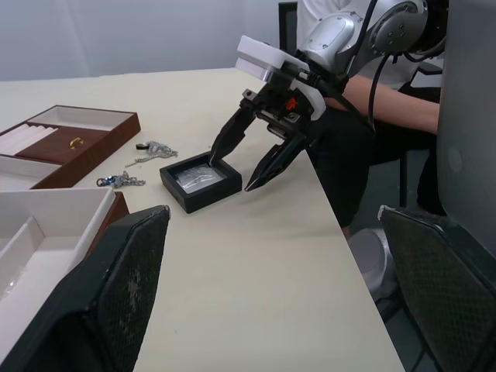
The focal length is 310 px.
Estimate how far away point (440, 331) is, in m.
0.071
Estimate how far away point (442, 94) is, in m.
0.227
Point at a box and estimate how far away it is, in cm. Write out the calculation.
Location: (229, 184)
Edge pixels: (170, 193), (231, 166)
Span in pixels = √((231 - 170)² + (193 - 166)²) = 67 px
Physical span ≈ 7.1 cm
Depth = focal length × physical span / span in pixels = 310 × 7.1 / 67 = 32.9 cm
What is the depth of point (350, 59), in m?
0.301
